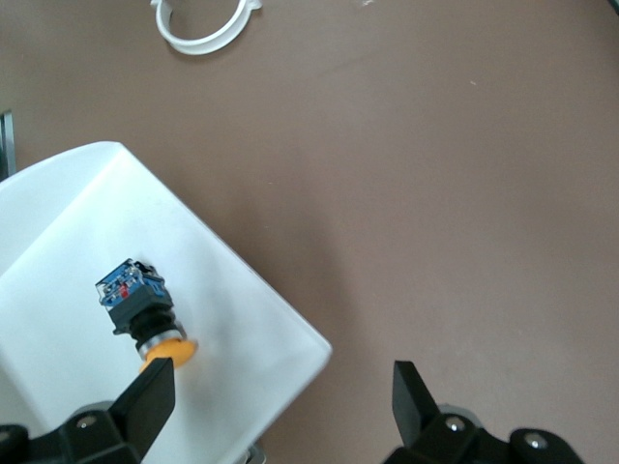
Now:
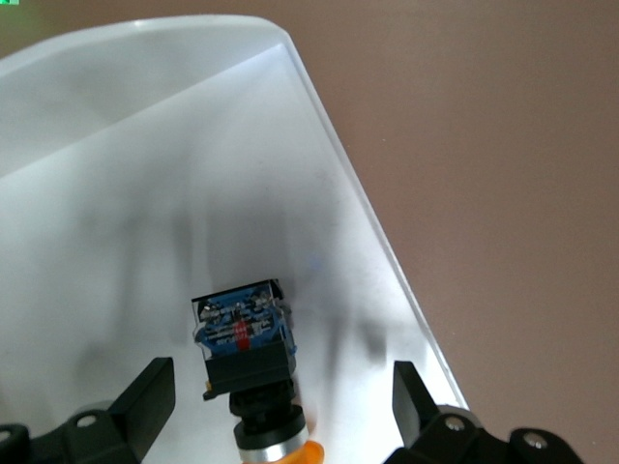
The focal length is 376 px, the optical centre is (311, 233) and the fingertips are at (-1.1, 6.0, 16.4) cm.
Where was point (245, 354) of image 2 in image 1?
[126, 299]
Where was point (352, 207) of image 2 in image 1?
[180, 212]
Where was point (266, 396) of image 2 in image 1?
[144, 316]
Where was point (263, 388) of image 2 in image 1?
[141, 312]
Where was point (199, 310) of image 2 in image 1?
[100, 288]
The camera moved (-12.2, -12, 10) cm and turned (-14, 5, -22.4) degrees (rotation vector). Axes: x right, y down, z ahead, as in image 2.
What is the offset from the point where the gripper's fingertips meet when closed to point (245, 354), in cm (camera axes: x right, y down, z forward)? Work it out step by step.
Same point in image 1: (126, 299)
Lens distortion: small
Without the rotation = (126, 299) rotated by (14, -5, 22.4) degrees = (88, 123)
Shift in y = 123 - 354 = -231 px
Pixels from centre = 123 - 233 = -110 px
Depth = (focal length · move down - pixels from centre · move ahead) / shift = (376 · (-12) - (-110) · 10) / (-231) = (-4512 - (-1100)) / (-231) = -3412 / (-231) = 14.8 cm
Right of the camera = (x - centre x) · depth / focal length = (245 - 311) · 14.8 / 376 = -2.6 cm
Down from the camera = (y - centre y) · depth / focal length = (354 - 233) · 14.8 / 376 = 4.8 cm
Offset = (right, down, depth) - fingertips = (-2.6, 4.8, 14.8) - (-1.1, 6.0, 16.4) = (-1.5, -1.2, -1.6) cm
Would closing now pinch that exact spot? maybe
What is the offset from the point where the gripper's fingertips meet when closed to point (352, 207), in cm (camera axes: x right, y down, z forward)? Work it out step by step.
Same point in image 1: (180, 212)
Lens distortion: small
Without the rotation = (180, 212) rotated by (14, -5, 22.4) degrees = (172, 55)
Shift in x = 172 - 352 = -180 px
Pixels from centre = 172 - 311 = -139 px
Depth = (focal length · move right - pixels from centre · move ahead) / shift = (376 · (-12.2) - (-139) · 10) / (-180) = (-4587.2 - (-1390)) / (-180) = -3197.2 / (-180) = 17.8 cm
Right of the camera = (x - centre x) · depth / focal length = (352 - 311) · 17.8 / 376 = 1.9 cm
Down from the camera = (y - centre y) · depth / focal length = (207 - 233) · 17.8 / 376 = -1.2 cm
Offset = (right, down, depth) - fingertips = (1.9, -1.2, 17.8) - (-1.1, 6.0, 16.4) = (3.0, -7.2, 1.4) cm
Would closing now pinch that exact spot? no
